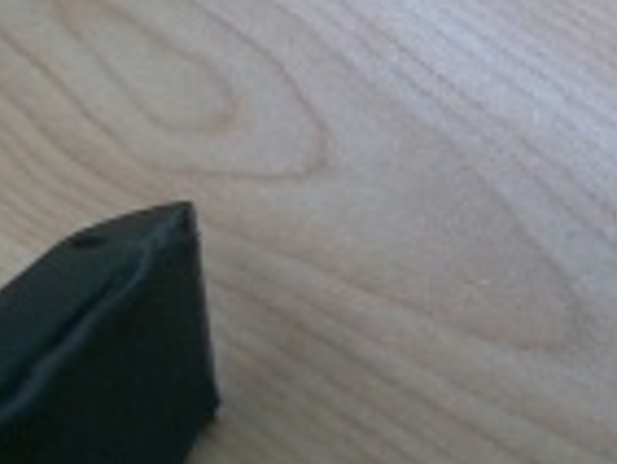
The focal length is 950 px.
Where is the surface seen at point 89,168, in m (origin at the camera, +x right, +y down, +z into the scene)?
(-0.025, -0.008, 0.123)

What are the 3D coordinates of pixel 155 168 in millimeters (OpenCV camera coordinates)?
(-17, -8, 121)

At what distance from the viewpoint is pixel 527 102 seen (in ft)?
0.37

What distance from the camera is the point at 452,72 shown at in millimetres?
118

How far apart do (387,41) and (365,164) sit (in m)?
0.02

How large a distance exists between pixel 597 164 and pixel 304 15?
0.143 ft

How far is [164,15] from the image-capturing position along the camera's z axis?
131 millimetres

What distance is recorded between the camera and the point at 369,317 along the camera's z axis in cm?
10.7

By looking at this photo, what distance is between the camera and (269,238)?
0.11m

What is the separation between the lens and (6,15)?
0.445ft

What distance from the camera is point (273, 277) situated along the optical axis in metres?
0.11

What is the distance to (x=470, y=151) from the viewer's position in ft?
0.37

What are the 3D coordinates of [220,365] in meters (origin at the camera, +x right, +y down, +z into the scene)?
(-0.009, 0.014, 0.109)

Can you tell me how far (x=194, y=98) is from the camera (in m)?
0.12
